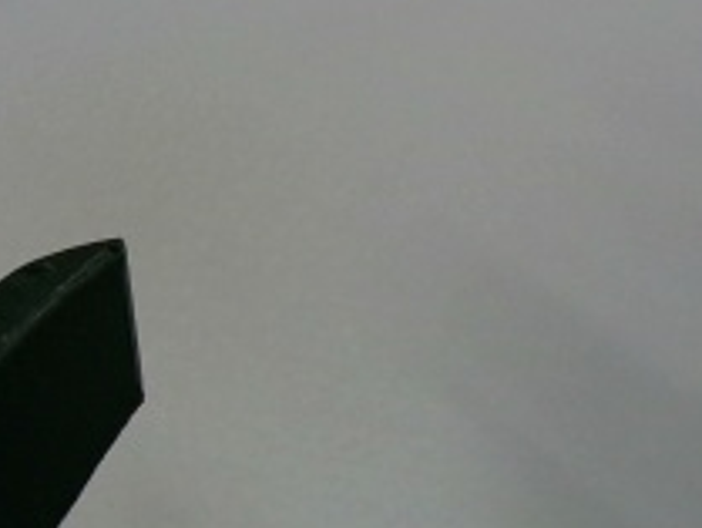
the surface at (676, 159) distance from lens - 9 in
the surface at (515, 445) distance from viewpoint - 7 in
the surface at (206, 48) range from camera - 12 in
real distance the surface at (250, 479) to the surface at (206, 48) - 7 in
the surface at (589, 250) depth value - 8 in
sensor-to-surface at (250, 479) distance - 8 in
